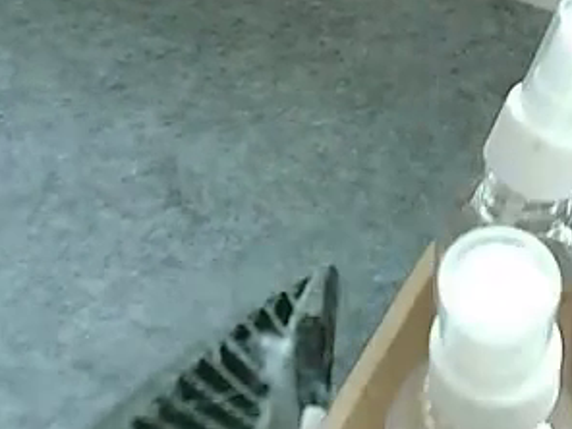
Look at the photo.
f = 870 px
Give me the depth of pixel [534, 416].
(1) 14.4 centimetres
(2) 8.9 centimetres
(1)
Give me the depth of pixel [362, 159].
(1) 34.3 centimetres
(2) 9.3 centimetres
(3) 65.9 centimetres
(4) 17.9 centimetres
(1)
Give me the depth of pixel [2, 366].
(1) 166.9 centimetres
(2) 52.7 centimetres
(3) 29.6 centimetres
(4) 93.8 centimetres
(3)
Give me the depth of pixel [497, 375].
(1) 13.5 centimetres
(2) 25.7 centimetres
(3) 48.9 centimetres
(1)
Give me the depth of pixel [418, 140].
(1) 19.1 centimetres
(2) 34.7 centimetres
(2)
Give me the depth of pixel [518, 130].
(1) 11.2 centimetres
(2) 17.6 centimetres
(2)
